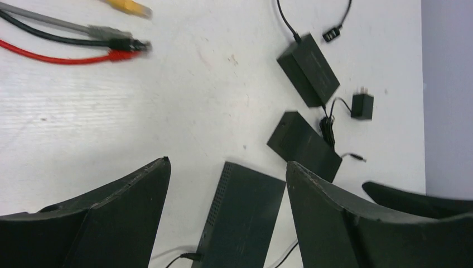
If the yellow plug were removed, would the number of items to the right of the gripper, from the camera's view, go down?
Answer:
No
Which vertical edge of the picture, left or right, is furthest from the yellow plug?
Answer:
Right
